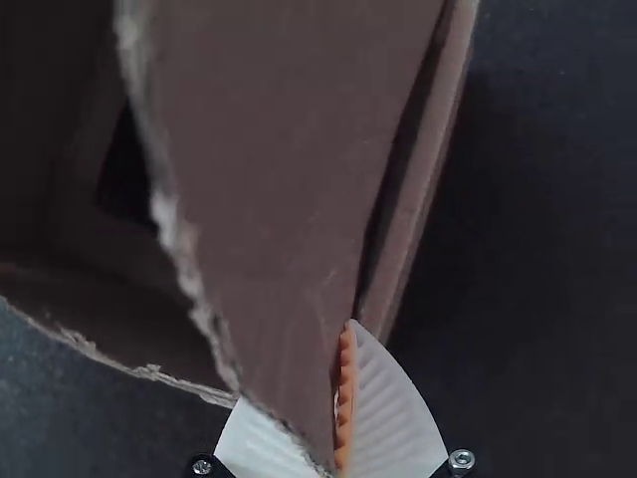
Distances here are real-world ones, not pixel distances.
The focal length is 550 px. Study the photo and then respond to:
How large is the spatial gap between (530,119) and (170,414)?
0.192m

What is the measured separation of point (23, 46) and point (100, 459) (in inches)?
7.57

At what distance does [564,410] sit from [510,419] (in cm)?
2.3

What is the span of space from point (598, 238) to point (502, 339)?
0.055 m

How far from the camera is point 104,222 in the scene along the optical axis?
225mm

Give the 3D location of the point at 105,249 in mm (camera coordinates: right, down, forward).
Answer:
(-97, -1, 225)

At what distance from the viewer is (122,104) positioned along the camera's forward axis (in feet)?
0.738

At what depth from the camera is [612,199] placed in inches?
7.42

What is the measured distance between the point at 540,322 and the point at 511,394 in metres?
0.030

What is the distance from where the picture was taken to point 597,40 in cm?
19.0

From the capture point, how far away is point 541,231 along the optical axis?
0.194 metres

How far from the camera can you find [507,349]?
19.5 centimetres

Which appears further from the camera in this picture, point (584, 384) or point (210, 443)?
point (210, 443)

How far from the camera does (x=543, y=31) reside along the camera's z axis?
0.641 feet

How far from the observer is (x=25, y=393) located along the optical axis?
9.31 inches

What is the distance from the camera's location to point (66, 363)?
0.758ft

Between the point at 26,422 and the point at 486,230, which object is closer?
the point at 486,230

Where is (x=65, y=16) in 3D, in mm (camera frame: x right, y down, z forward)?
(-115, -103, 193)

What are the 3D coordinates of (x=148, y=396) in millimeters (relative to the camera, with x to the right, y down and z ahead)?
(-77, 64, 221)

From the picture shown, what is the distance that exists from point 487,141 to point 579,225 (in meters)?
0.049
